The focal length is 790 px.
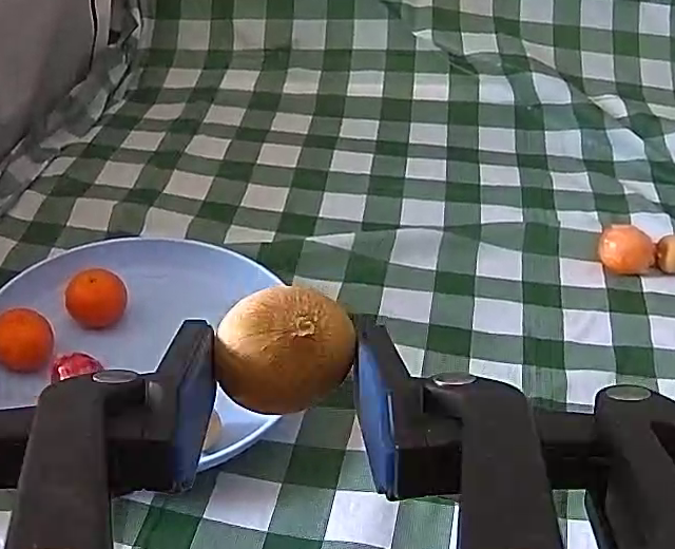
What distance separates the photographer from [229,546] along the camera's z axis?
1.202 ft

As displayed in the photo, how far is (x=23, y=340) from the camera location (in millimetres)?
424

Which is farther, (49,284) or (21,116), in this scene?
(21,116)

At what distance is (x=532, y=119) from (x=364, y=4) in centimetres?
20.0

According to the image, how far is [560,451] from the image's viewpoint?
94 millimetres

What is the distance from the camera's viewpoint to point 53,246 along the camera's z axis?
540 millimetres

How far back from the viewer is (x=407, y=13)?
0.722m

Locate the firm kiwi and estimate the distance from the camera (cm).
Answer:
(286, 348), 13.6 cm

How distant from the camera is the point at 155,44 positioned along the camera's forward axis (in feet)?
2.490

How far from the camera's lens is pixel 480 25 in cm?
72.0

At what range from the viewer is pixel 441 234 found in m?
0.571

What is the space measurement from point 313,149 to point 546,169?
0.651ft

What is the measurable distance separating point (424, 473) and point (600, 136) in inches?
24.50

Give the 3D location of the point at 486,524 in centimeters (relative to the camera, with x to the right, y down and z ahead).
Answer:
(1.4, 2.4, 7.1)

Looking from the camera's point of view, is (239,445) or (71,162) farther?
(71,162)

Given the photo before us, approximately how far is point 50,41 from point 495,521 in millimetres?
635

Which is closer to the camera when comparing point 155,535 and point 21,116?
point 155,535

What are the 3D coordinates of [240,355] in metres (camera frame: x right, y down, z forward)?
(-0.017, 0.014, 0.137)
